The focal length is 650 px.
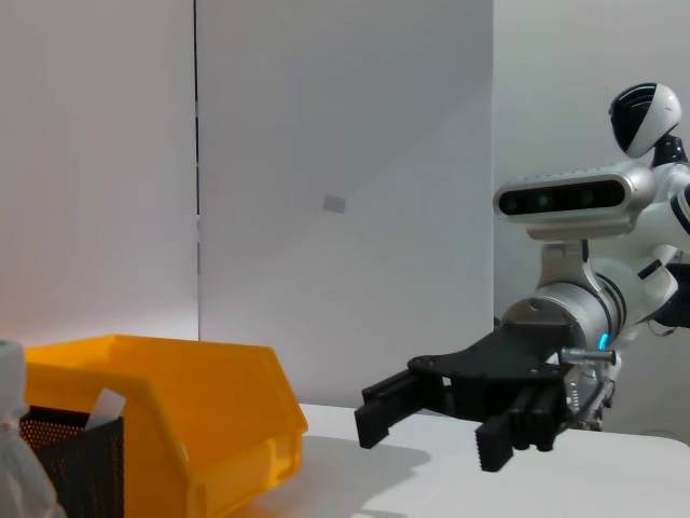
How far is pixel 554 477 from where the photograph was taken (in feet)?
1.89

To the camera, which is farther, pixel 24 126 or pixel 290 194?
pixel 290 194

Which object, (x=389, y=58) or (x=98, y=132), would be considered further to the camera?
(x=389, y=58)

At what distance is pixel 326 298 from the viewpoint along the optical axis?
86.8 centimetres

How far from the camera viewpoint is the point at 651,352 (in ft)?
7.95

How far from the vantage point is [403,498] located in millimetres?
533

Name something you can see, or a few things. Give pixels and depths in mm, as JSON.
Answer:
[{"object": "bin", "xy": [163, 422], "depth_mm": 414}, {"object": "pen holder", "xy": [65, 465], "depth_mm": 330}]

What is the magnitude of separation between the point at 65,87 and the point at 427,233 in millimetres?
444

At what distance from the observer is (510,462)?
24.28 inches

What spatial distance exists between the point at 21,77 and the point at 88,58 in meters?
0.10

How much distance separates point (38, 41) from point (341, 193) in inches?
15.24

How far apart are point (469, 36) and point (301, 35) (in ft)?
0.71

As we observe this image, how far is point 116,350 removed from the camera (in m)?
0.61

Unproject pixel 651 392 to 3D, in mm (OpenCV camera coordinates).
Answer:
(1148, 477, 2426)

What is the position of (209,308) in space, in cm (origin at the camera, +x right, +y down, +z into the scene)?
(-17.8, 6.4, 91.3)

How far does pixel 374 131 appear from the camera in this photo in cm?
84.5

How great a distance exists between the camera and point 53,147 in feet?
2.15

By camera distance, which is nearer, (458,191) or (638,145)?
(458,191)
